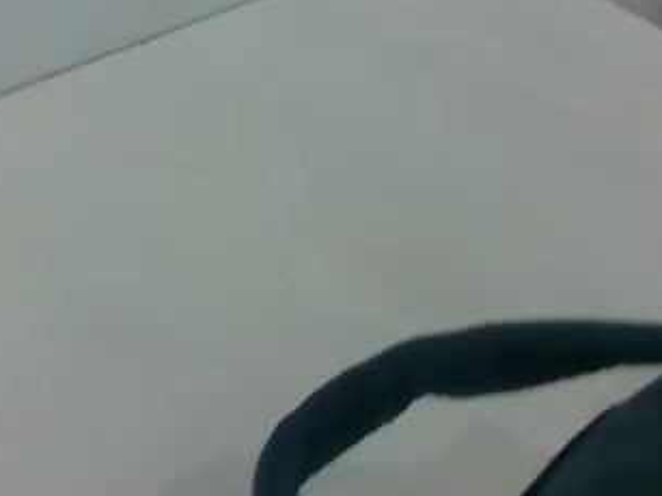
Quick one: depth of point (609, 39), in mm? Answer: 844 mm
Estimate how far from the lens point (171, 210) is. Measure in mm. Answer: 539 mm
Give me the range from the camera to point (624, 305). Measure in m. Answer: 0.611 m
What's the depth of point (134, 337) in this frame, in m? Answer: 0.472 m
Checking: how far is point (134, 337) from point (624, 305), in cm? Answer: 24.6 cm
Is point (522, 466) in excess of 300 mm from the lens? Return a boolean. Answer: True
